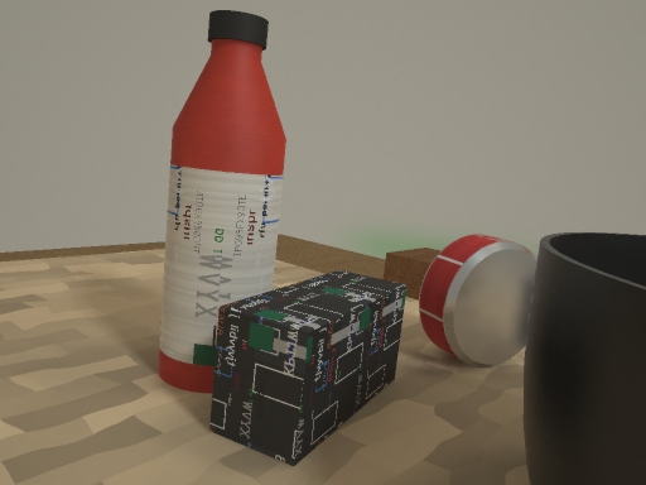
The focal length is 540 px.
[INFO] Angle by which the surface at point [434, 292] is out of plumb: 8 degrees
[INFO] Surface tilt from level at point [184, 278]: 90 degrees
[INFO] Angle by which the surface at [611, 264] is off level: 89 degrees
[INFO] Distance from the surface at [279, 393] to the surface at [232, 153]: 114 mm
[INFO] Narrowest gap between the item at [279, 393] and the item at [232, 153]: 13 mm
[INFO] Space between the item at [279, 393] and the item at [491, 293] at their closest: 34 mm
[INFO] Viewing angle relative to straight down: 81 degrees
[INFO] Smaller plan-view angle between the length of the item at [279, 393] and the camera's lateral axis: 61 degrees
